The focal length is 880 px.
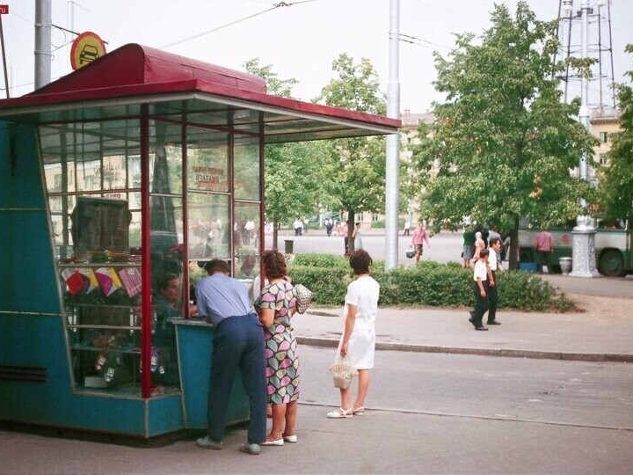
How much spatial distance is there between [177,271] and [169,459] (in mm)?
1752

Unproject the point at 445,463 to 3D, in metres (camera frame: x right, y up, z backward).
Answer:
(1.05, -1.84, -7.17)

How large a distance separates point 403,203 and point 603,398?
31.2 metres

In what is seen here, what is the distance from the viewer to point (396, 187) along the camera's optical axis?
20526 mm

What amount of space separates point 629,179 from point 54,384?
11762 millimetres

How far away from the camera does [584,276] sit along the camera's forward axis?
3018 cm

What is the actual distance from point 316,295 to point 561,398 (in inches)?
418

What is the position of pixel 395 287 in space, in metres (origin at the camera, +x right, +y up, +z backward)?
(1.79, -1.13, -20.04)

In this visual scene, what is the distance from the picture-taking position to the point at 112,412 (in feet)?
25.0

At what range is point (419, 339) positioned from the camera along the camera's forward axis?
1544 centimetres

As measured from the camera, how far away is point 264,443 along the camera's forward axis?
768 centimetres

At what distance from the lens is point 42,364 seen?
26.2 ft

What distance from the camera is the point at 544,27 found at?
74.3 ft

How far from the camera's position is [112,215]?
311 inches

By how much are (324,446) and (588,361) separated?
24.1 feet

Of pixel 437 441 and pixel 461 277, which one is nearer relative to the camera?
pixel 437 441

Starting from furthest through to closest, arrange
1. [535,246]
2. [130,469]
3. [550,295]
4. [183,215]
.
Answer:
[535,246], [550,295], [183,215], [130,469]

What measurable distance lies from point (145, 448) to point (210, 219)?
7.45 ft

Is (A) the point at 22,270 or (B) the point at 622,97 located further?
(B) the point at 622,97

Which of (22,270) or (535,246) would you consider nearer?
(22,270)

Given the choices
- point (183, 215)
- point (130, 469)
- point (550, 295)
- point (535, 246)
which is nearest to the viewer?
point (130, 469)

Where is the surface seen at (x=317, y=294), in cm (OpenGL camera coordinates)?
(3, -134, -2077)

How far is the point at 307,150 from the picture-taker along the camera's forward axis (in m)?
41.9
